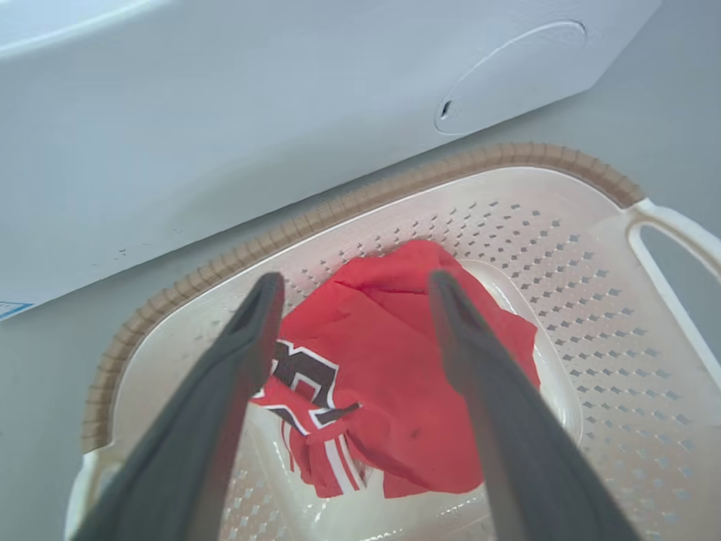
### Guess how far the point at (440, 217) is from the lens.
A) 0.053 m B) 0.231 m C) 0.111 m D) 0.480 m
B) 0.231 m

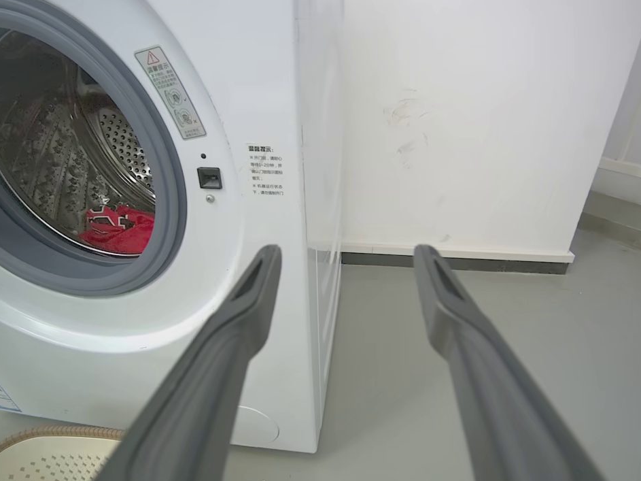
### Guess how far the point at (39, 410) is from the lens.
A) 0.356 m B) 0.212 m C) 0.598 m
C) 0.598 m

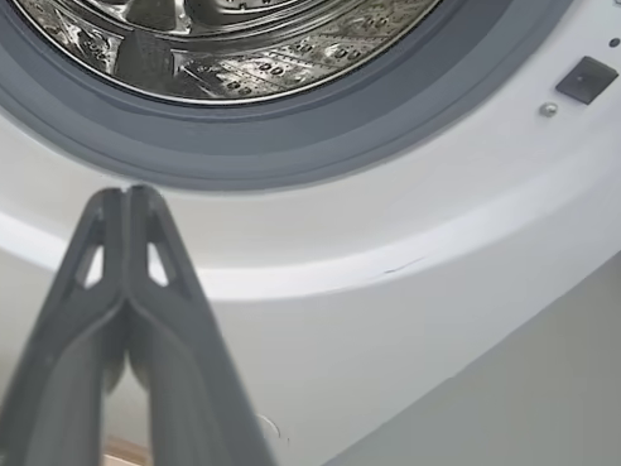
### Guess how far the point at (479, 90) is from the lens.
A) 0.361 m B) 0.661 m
A) 0.361 m

